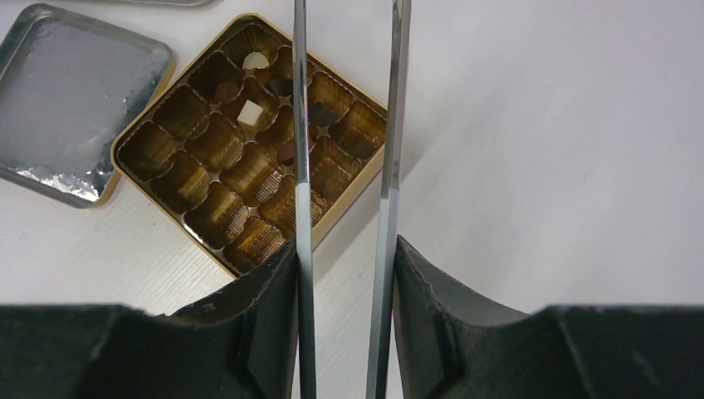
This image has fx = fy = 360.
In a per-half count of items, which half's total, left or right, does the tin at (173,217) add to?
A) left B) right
A
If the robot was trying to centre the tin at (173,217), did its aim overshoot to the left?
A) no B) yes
A
